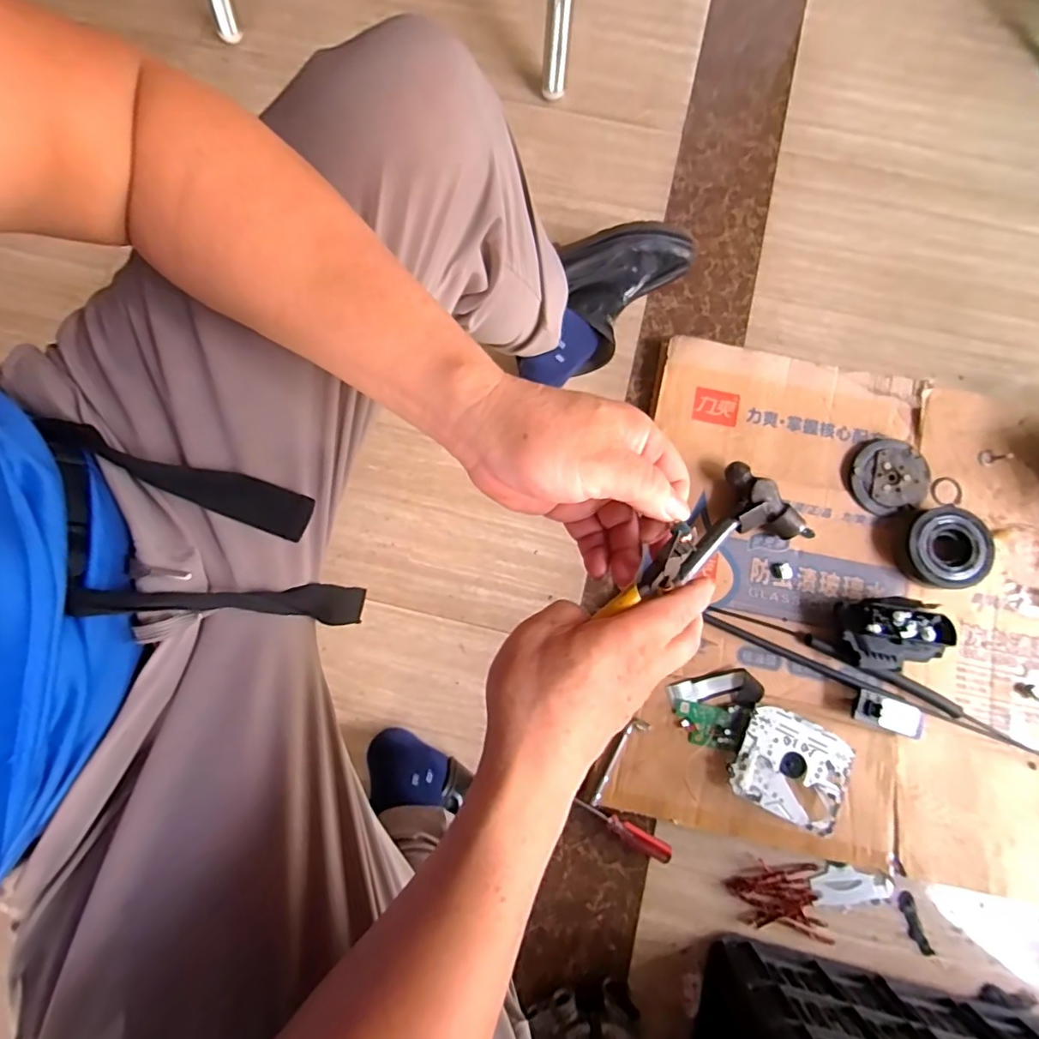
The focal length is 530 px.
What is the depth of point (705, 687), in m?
0.676
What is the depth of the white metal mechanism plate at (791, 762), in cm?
64.6
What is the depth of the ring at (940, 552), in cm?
68.7
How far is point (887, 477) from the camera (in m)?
0.707
